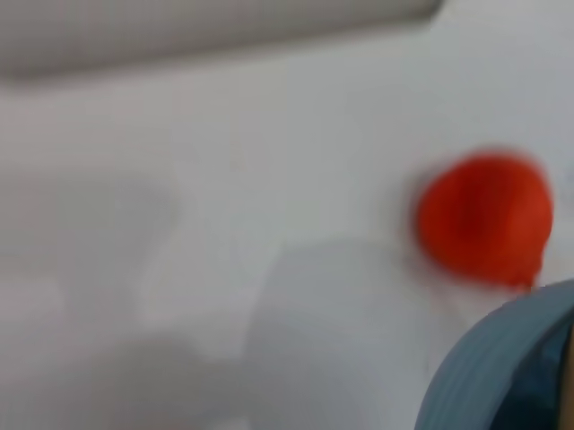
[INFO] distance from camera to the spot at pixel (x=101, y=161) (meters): 0.314
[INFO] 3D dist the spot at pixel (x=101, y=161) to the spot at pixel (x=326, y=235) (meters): 0.142
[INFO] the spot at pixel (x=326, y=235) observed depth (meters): 0.345
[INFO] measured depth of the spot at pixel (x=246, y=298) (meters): 0.310
